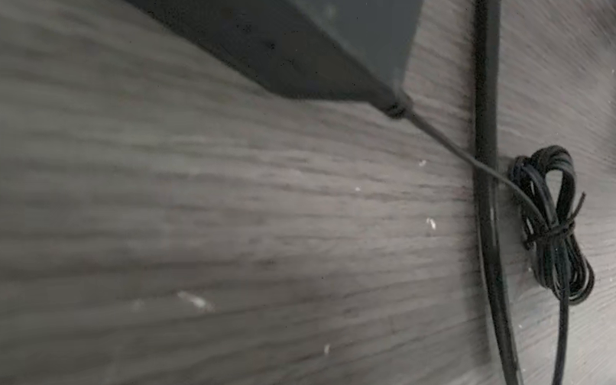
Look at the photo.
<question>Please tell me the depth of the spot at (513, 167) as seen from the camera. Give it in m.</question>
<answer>~0.15 m.</answer>
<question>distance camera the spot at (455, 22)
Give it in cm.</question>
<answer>~13 cm.</answer>
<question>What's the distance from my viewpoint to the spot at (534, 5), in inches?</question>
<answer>~6 in.</answer>
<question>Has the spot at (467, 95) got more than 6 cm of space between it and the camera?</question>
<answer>Yes.</answer>
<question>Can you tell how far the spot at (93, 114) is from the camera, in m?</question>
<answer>~0.07 m.</answer>
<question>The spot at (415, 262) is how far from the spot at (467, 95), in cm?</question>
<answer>~4 cm.</answer>
